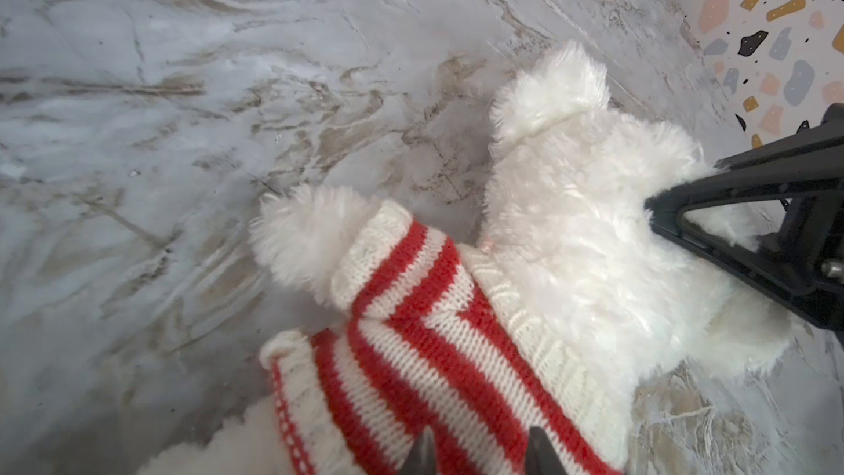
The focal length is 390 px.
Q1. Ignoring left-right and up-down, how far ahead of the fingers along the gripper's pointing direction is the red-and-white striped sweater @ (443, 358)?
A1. Approximately 3.3 centimeters.

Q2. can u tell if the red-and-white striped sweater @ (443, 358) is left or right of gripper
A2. Going by the photo, left.

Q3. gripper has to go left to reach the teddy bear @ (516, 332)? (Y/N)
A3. N

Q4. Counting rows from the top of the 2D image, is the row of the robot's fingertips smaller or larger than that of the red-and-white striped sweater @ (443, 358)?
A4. The row number is larger for the robot's fingertips.

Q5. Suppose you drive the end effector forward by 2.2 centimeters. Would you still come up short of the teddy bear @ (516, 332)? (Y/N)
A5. Y

